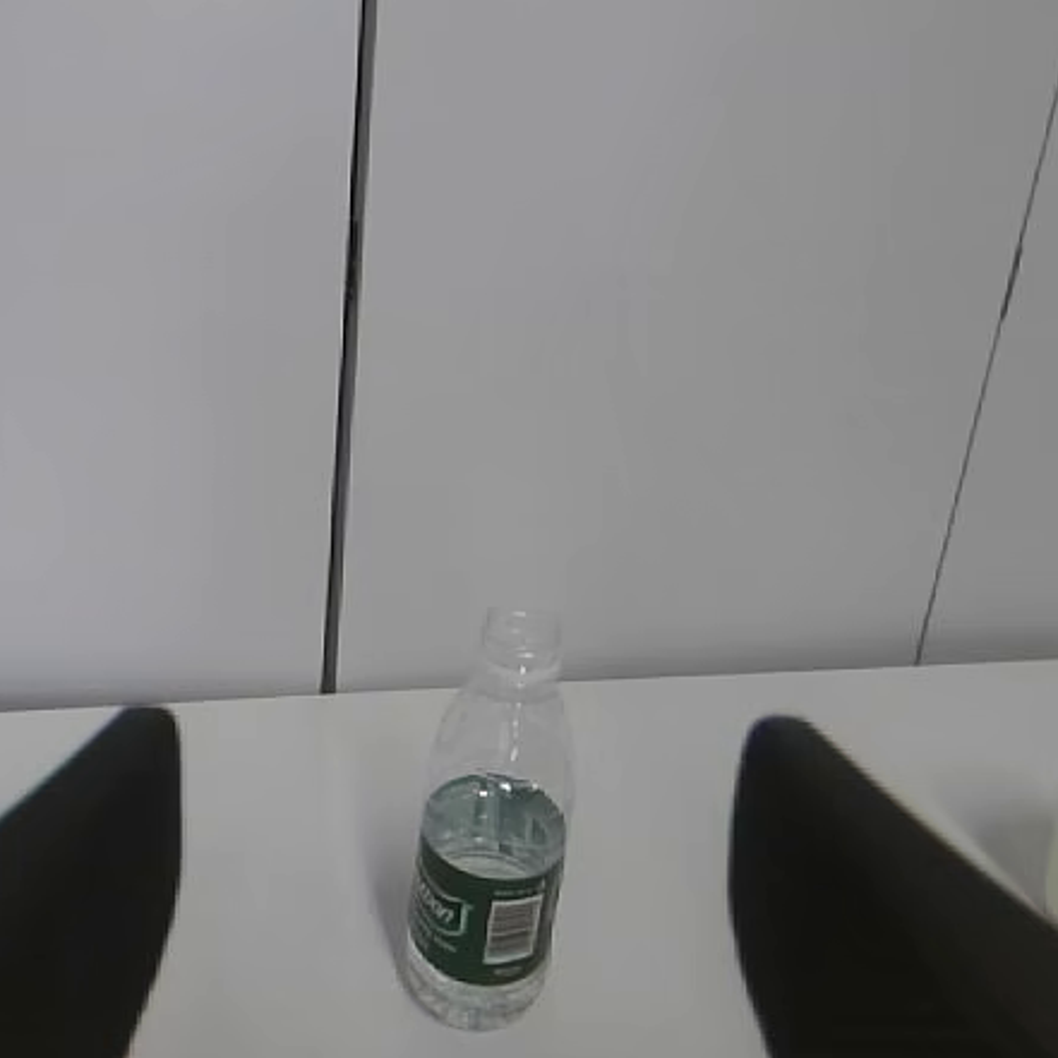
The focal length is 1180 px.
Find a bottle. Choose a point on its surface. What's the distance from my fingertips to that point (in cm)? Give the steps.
Where the fingertips would meet: at (470, 761), depth: about 12.0 cm
Bottle: at (500, 768), depth: about 43.7 cm
Forward = object depth - fingertip depth = 43.7 - 12.0 = 31.7 cm
Right of the fingertips: about 1.7 cm
Down from the fingertips: about 8.6 cm
Total distance = sqrt(forward^2 + right^2 + down^2) = sqrt(31.7^2 + 1.7^2 + 8.6^2) = 32.9 cm
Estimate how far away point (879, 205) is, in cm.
65.9
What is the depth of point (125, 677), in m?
0.67
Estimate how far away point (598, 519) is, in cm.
69.5
